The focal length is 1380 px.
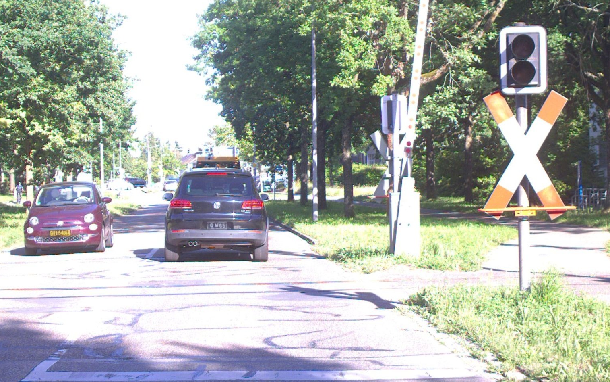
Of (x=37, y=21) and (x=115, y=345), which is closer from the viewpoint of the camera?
(x=115, y=345)

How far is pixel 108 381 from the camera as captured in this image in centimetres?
1006

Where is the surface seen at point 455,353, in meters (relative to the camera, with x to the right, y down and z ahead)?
(1.26, 1.35, 11.56)

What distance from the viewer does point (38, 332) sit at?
13.4m

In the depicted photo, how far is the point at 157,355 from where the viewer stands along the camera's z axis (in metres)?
11.7

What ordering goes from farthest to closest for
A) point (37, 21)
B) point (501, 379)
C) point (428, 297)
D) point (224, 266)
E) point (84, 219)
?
point (37, 21) → point (84, 219) → point (224, 266) → point (428, 297) → point (501, 379)

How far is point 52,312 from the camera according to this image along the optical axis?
611 inches

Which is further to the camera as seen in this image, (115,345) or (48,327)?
(48,327)

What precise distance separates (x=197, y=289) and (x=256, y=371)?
311 inches

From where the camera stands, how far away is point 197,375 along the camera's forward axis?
1039cm

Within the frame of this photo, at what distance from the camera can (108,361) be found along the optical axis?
1147cm

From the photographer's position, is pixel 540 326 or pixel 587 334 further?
pixel 540 326

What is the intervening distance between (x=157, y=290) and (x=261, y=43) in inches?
1070

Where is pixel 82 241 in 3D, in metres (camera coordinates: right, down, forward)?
(-4.58, 1.03, 28.37)

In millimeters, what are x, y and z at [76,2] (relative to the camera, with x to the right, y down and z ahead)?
(-6257, -5130, 37654)

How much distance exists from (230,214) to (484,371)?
13.0 metres

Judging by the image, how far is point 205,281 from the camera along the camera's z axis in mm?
19579

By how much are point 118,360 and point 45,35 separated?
22.9 metres

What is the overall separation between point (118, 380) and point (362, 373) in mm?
1842

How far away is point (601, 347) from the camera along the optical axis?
9995mm

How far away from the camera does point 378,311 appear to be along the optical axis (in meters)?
15.3

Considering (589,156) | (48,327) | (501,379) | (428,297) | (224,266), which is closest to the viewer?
(501,379)

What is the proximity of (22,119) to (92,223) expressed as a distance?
1167 inches
